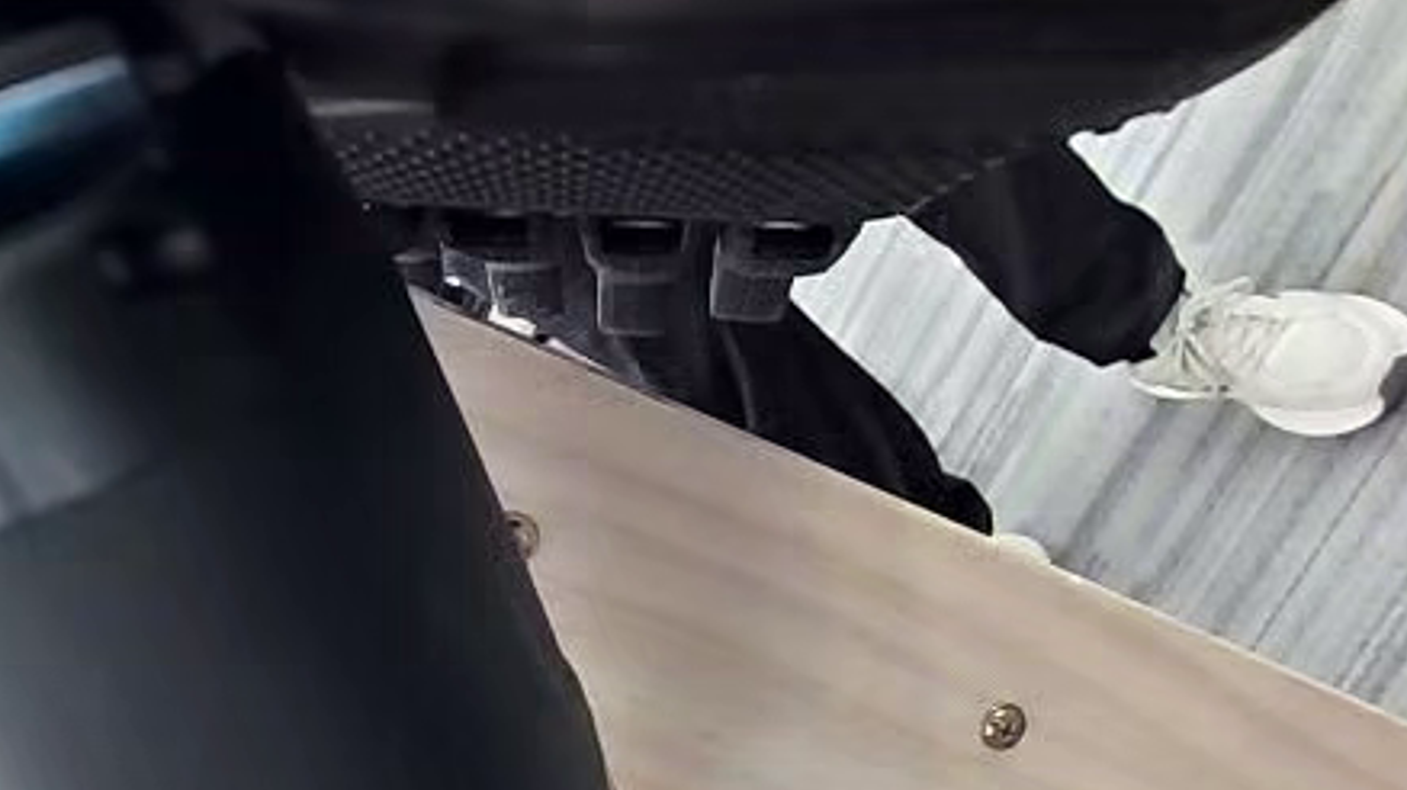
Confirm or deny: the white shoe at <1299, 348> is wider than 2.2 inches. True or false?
True
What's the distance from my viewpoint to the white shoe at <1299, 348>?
Roughly 87.2 centimeters
